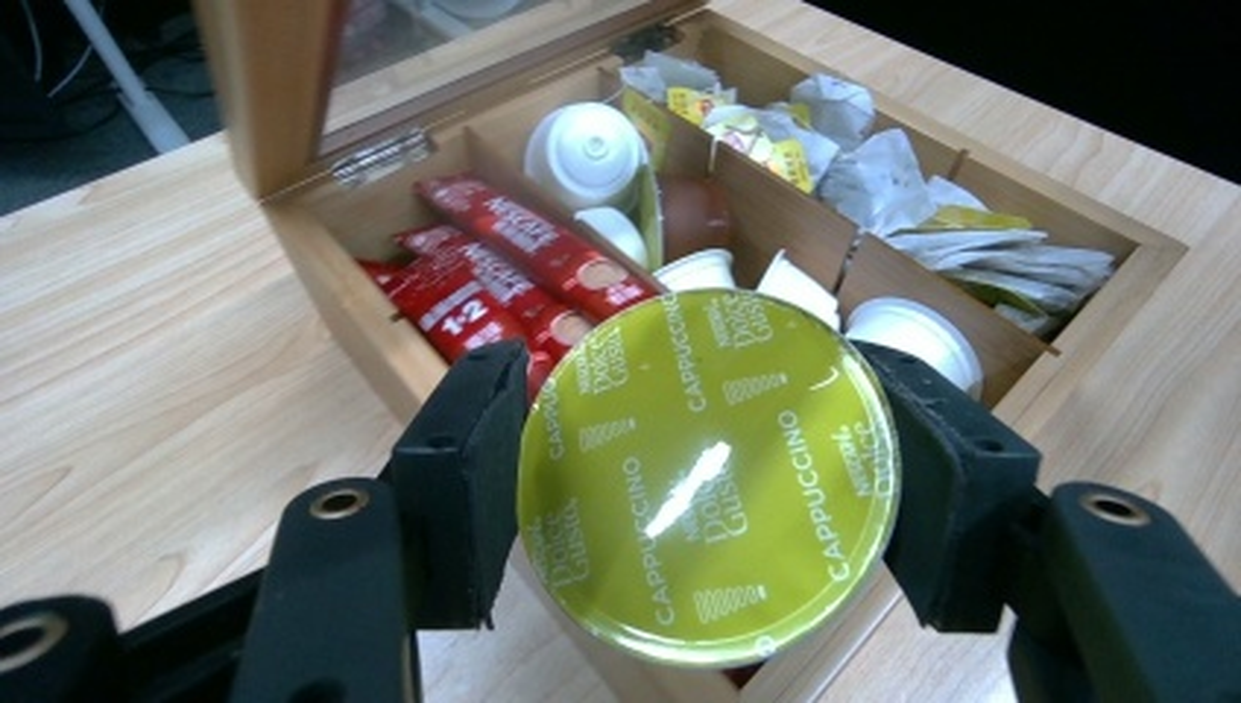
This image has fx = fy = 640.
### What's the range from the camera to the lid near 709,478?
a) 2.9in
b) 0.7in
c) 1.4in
a

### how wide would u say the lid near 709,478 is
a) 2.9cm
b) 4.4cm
b

